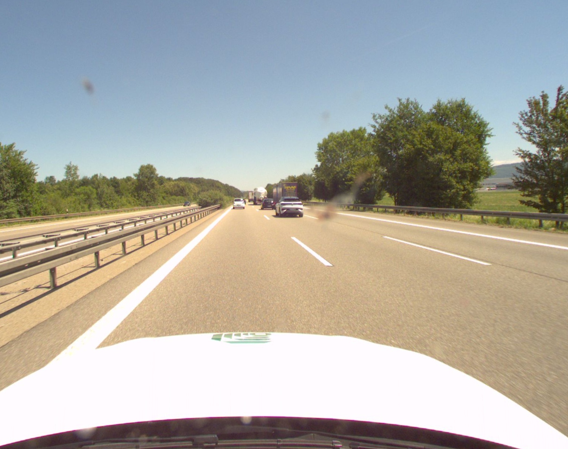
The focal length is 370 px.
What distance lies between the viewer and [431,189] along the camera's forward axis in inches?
1365

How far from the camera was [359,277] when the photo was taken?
23.5 feet

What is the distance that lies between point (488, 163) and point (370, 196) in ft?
63.6

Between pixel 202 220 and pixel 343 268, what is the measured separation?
18108mm

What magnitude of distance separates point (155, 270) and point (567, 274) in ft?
26.3

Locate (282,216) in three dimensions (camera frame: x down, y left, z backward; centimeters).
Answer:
(-63, 28, -2761)

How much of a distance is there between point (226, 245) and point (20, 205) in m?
38.3

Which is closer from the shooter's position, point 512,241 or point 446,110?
point 512,241

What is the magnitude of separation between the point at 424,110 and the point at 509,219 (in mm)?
21478

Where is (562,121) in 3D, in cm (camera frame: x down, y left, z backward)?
(-567, -1499, -2192)

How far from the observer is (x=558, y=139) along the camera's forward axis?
72.1 ft

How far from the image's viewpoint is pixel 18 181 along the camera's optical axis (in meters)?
38.1

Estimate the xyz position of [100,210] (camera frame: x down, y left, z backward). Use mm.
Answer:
(-2410, 32901, -61564)

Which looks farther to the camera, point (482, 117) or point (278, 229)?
point (482, 117)

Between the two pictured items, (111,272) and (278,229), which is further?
(278,229)

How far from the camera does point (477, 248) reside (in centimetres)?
1152

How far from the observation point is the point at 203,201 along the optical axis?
4883 cm

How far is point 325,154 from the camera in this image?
6884 cm

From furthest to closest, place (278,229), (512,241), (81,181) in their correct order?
1. (81,181)
2. (278,229)
3. (512,241)

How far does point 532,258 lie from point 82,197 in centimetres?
5939

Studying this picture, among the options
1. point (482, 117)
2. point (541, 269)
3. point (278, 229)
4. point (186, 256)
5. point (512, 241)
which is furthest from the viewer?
point (482, 117)

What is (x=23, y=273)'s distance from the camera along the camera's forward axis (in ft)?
15.5

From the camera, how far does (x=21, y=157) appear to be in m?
37.5
